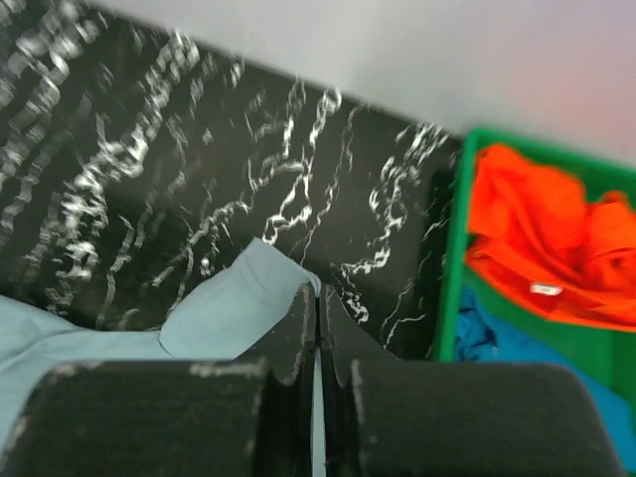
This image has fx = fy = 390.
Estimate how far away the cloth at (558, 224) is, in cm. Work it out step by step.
Physical span ≈ 16.6 cm
Opposite edges: (546, 318), (565, 173)
Span in the image = sqrt((565 - 546)^2 + (318 - 173)^2) = 146 px
Distance from the camera = focal length * physical span / span in the image = 390 * 16.6 / 146 = 44.3 cm
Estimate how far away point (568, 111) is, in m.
0.434
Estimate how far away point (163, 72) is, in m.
0.510
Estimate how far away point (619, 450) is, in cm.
38.8
